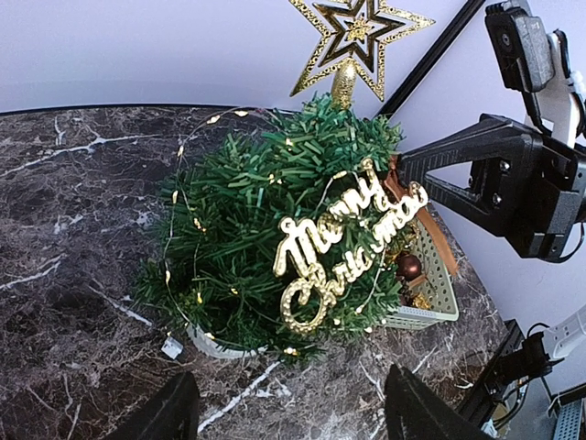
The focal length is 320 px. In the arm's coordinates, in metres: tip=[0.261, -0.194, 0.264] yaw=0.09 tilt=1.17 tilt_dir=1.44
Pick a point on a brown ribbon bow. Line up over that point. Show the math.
Brown ribbon bow: at (391, 182)
Where the gripper would land: (177, 418)
Gap right in the picture ~ 0.054 m
Gap up in the picture ~ 0.105 m
Picture right, in the arm's axes = (cos(yaw), sin(yaw)) = (cos(0.09), sin(0.09)) = (0.996, 0.090)
Picture up, in the arm's axes = (-sin(yaw), cos(yaw)) = (-0.090, 0.996)
Move = gap right * picture right + gap up * picture up = 0.054 * (0.996, 0.090) + 0.105 * (-0.090, 0.996) = (0.044, 0.109) m
New position = tip + move = (0.261, -0.194) + (0.044, 0.109) = (0.305, -0.085) m
Length of the move = sqrt(0.044**2 + 0.109**2) = 0.118 m
Lined up before the move (within 0.02 m)? 0.118 >= 0.02, so no
